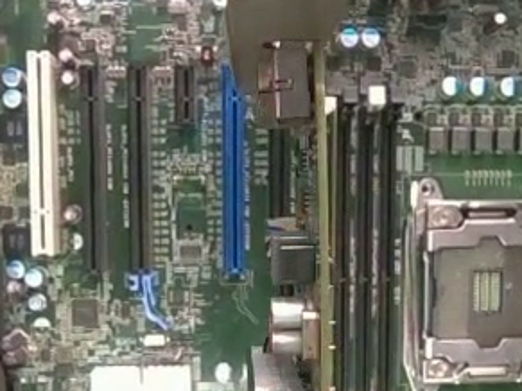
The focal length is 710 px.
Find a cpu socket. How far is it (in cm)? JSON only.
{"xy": [485, 271], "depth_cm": 32.1}
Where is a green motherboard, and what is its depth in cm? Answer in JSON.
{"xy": [137, 320], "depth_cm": 31.7}
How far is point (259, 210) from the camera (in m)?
0.315
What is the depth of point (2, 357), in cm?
30.3
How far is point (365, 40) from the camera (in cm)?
30.3
